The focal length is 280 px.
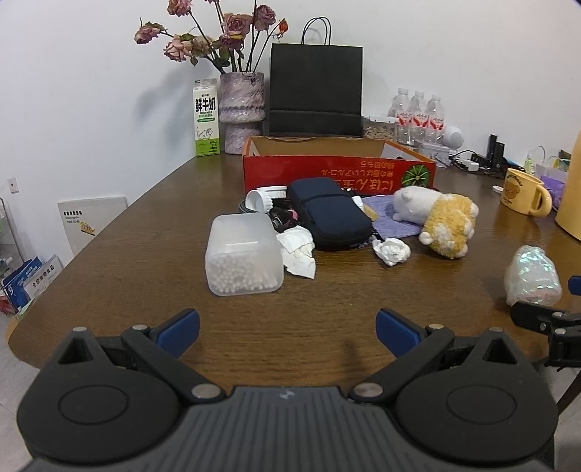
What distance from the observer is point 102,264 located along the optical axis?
270 millimetres

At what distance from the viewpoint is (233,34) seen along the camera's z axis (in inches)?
20.80

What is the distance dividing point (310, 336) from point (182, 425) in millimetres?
160

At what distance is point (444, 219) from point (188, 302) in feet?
0.903

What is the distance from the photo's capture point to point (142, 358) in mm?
70

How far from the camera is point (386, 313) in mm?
131

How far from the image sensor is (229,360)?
0.175 m

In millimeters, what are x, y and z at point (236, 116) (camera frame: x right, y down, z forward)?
(-149, -330, 705)

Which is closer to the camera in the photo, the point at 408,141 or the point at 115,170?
the point at 408,141

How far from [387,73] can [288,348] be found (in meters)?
0.881

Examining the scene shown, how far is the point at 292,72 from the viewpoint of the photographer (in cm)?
66.6

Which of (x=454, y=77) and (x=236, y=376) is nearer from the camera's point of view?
(x=236, y=376)

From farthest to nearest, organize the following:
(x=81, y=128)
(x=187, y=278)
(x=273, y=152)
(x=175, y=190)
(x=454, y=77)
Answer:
(x=81, y=128)
(x=454, y=77)
(x=273, y=152)
(x=175, y=190)
(x=187, y=278)

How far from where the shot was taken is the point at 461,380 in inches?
2.17

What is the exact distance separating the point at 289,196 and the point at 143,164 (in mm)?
776

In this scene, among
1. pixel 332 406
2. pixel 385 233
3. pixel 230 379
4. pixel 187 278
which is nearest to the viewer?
pixel 332 406

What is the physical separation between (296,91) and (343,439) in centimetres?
78.0

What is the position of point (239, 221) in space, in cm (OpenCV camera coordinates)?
(-5.0, -1.5, 27.1)

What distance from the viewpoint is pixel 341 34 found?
0.690 m

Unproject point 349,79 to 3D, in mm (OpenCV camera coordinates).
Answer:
(163, -428, 662)

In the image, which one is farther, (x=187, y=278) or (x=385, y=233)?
(x=385, y=233)

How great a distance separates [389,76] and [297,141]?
0.449m

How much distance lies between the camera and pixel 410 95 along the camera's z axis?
769mm
